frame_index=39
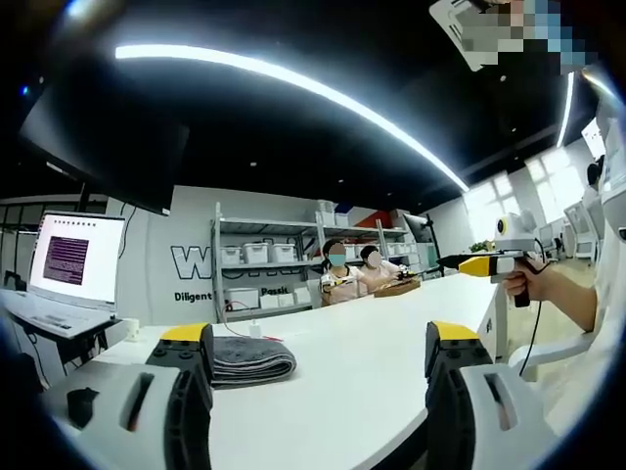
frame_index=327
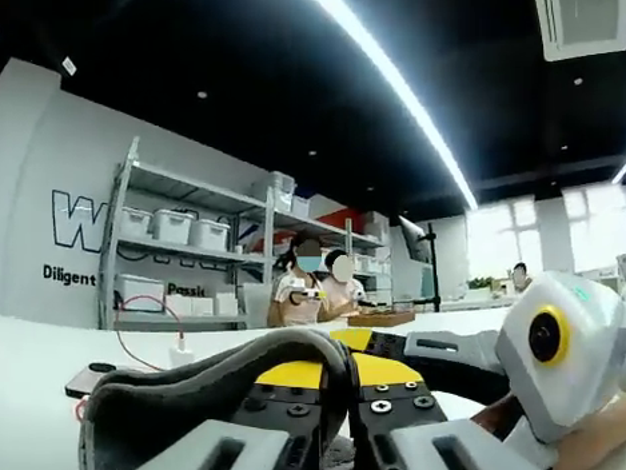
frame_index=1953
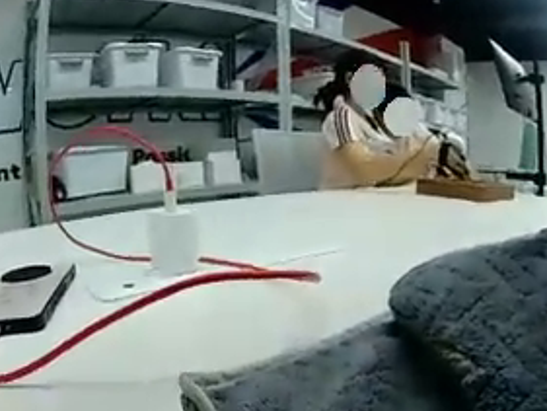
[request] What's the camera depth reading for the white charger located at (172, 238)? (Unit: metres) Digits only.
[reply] 0.36
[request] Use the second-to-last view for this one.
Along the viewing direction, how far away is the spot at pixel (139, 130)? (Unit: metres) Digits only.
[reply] 2.35
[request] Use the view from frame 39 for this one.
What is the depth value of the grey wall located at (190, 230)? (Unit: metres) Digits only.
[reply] 2.54
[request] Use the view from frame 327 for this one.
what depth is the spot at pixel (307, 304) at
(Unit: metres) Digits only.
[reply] 1.58
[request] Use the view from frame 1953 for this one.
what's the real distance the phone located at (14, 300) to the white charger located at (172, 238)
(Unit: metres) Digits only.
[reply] 0.15
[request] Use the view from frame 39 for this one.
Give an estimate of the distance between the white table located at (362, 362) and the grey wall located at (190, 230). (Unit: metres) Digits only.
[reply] 2.89
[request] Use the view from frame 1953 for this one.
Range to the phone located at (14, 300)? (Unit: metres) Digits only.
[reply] 0.27
